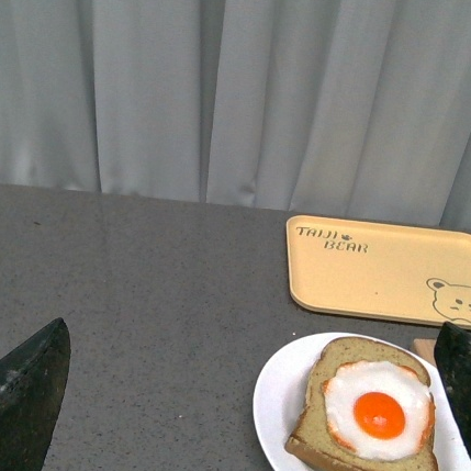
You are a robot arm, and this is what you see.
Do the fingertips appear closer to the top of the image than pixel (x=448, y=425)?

Yes

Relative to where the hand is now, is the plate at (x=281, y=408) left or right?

Right

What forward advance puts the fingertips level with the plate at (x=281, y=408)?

18.6 cm

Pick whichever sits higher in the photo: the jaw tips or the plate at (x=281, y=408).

The jaw tips

